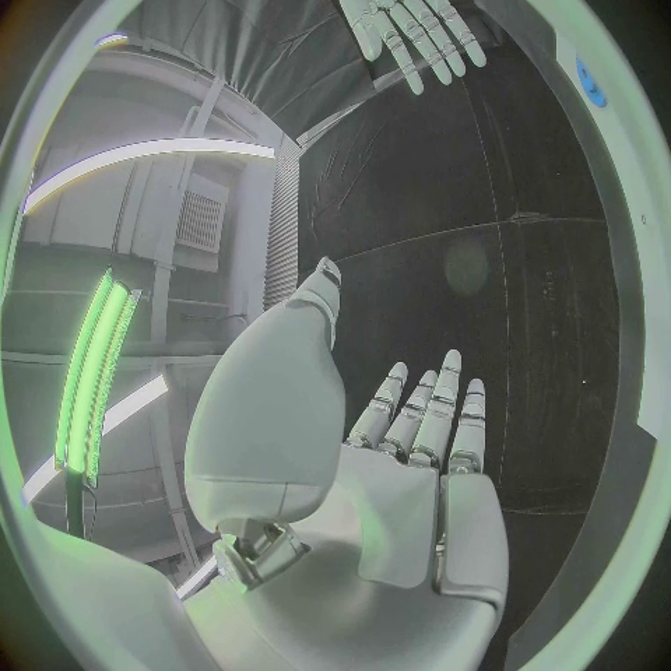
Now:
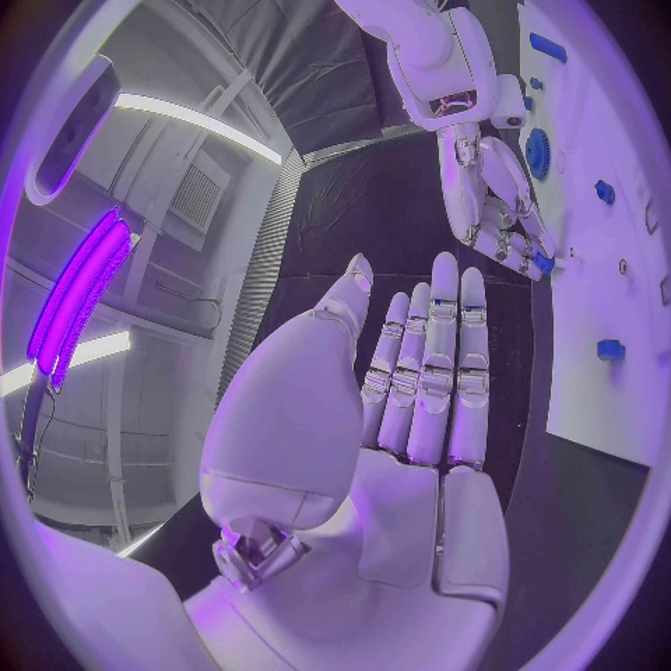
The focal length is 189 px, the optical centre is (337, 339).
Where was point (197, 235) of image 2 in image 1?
[210, 257]
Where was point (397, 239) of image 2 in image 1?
[420, 195]
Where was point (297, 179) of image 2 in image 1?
[295, 166]
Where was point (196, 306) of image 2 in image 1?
[225, 326]
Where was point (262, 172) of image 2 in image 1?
[258, 172]
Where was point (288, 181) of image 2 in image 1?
[287, 170]
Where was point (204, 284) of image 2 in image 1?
[228, 301]
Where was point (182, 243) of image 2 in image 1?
[197, 270]
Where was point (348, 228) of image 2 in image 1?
[362, 198]
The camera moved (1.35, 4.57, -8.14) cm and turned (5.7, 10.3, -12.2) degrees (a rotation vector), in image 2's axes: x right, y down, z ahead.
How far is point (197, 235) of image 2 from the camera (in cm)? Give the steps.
Match in image 1: (210, 257)
Lens distortion: too large to triangulate
Depth ≈ 156.6 cm
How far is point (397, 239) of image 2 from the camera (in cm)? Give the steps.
Match in image 1: (420, 195)
Lens distortion: too large to triangulate
Depth ≈ 80.8 cm
